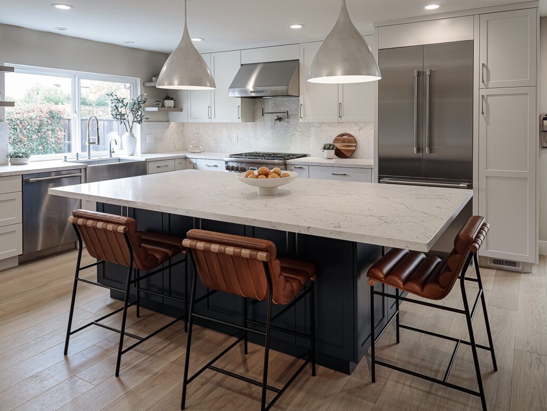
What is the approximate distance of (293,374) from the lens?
223 cm

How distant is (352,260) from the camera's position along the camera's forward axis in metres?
2.12

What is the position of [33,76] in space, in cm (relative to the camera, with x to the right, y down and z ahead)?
(-260, -140, 473)

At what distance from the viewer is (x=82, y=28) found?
14.7 ft

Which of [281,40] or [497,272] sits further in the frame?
[281,40]

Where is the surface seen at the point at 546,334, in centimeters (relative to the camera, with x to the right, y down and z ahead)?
(170, 80, 263)

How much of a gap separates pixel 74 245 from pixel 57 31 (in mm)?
2289

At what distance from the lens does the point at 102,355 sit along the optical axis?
247 centimetres

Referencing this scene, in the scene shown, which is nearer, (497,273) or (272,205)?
(272,205)

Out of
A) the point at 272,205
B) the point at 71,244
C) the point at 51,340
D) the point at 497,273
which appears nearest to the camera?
the point at 272,205

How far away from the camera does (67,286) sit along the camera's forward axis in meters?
3.53

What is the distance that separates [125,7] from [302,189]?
7.69 feet

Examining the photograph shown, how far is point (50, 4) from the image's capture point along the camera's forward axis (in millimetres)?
3623

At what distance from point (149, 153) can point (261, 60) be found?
1.99 m

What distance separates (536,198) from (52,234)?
4.53 meters

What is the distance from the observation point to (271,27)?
14.4 feet

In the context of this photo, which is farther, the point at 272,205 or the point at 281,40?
the point at 281,40

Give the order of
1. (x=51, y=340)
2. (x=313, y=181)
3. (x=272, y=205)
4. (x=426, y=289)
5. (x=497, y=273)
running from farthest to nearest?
(x=497, y=273) → (x=313, y=181) → (x=51, y=340) → (x=272, y=205) → (x=426, y=289)

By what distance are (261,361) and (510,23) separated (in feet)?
11.1

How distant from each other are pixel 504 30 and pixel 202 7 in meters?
2.58

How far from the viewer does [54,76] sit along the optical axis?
4904mm

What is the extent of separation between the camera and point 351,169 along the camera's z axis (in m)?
4.52

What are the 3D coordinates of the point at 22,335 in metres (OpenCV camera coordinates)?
(-1.57, 0.81, 2.72)
